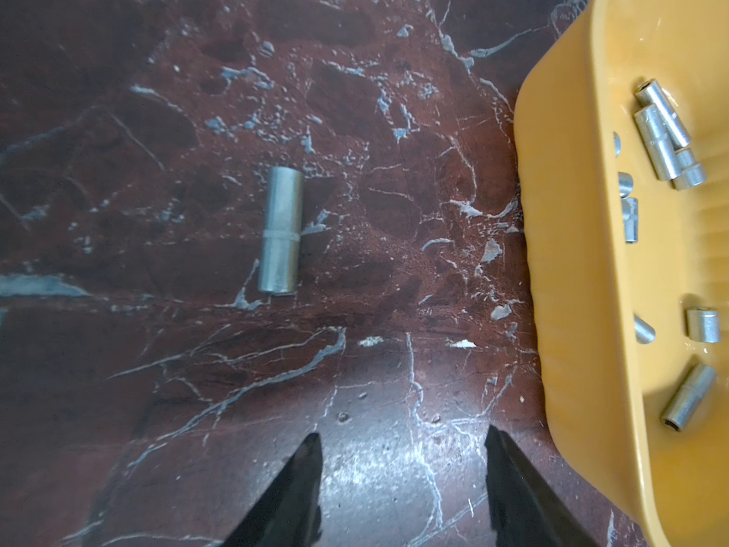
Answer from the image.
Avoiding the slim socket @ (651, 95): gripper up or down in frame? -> down
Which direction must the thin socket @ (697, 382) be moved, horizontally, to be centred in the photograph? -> left
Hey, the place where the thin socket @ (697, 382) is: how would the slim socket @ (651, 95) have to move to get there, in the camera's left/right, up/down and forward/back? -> right by 3.6 centimeters, then down by 17.2 centimeters, then forward by 0.7 centimeters
